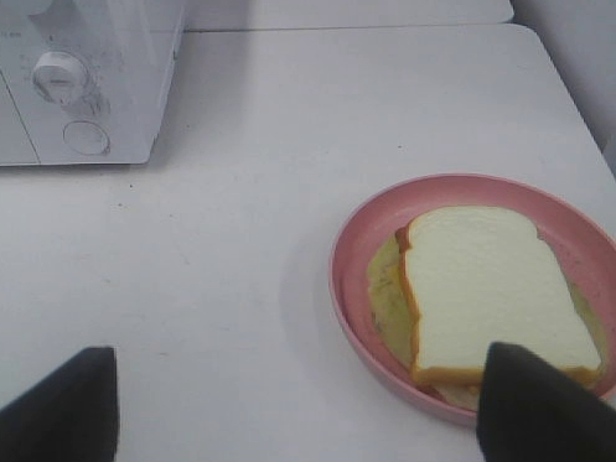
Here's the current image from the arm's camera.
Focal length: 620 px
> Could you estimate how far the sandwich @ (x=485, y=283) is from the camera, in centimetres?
~39.9 centimetres
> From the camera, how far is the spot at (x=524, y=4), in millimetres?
~767 millimetres
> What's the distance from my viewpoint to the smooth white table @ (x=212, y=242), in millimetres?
~492 millimetres
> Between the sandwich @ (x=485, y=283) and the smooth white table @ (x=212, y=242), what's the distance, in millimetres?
~213 millimetres
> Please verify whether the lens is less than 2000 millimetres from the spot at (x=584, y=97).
yes
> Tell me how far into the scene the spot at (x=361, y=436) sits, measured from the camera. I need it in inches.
~15.0 inches
